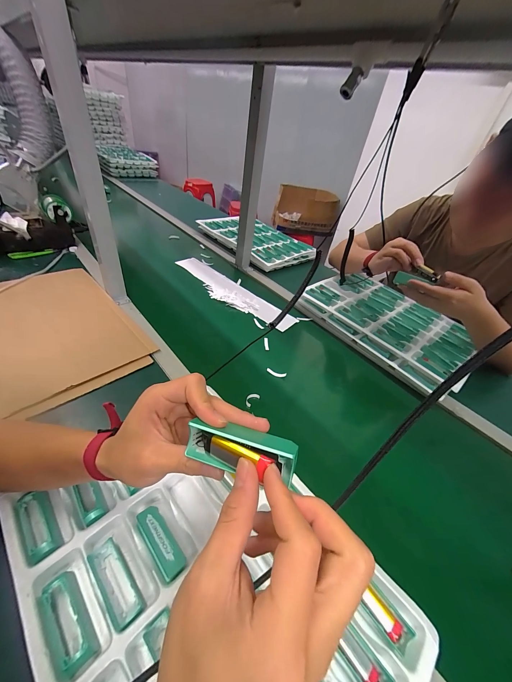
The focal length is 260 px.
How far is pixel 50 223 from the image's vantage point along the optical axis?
77.6 centimetres

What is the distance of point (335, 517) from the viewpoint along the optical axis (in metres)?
0.143

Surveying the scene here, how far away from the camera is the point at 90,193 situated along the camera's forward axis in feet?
1.762

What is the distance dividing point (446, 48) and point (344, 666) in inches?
29.07

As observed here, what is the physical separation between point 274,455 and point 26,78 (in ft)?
3.645

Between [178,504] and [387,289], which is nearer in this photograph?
[178,504]

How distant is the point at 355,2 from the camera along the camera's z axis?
370 millimetres

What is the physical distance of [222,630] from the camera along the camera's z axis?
113 millimetres

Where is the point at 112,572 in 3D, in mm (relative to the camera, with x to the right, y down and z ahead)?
(-167, 269, 298)

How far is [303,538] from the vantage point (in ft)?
0.408

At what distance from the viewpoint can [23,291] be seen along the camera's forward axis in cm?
62.1

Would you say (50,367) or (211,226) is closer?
(50,367)

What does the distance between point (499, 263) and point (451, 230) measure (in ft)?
0.487

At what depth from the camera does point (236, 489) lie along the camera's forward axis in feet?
0.504

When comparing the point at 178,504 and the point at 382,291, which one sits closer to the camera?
the point at 178,504

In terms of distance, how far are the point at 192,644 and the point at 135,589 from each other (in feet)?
0.815

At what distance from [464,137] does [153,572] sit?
5.249 ft

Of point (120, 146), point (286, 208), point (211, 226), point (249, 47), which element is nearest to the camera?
point (249, 47)

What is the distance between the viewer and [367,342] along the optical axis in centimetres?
67.0

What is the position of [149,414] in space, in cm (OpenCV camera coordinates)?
(-8.5, 5.8, 20.5)

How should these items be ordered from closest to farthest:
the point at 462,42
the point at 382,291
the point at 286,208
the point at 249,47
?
the point at 462,42 → the point at 249,47 → the point at 382,291 → the point at 286,208

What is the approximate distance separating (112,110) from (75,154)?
5.179 ft

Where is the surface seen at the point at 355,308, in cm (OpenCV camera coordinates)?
(28.5, -9.4, 73.8)
